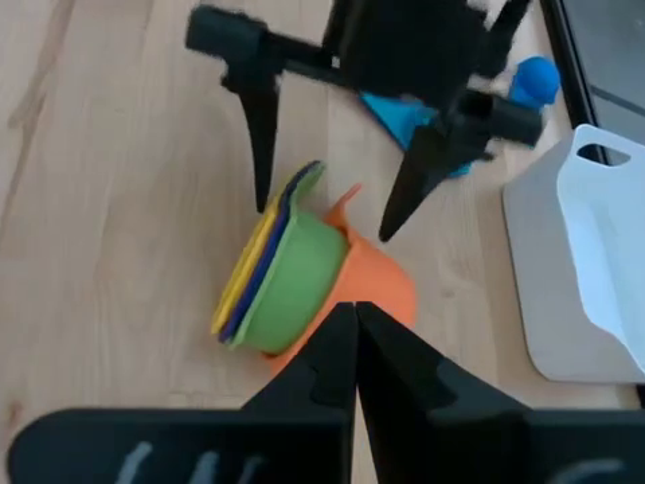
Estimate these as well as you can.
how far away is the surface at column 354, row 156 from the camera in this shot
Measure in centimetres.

34.0 cm

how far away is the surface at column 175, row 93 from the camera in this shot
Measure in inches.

11.5 in

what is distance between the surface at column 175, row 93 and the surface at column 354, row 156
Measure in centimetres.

13.7 cm

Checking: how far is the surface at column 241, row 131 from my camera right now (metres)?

0.304 m

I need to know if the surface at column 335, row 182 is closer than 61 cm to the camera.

yep

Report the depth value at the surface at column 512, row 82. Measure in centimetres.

47.0 cm

